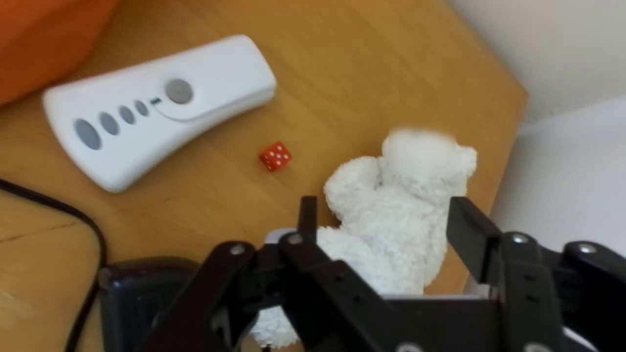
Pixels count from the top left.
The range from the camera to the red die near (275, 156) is 252 mm.
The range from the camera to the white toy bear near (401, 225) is 241 mm.
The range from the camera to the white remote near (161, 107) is 202 mm.
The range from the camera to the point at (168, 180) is 227 mm.
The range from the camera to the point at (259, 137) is 262 mm.
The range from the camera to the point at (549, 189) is 362 mm.
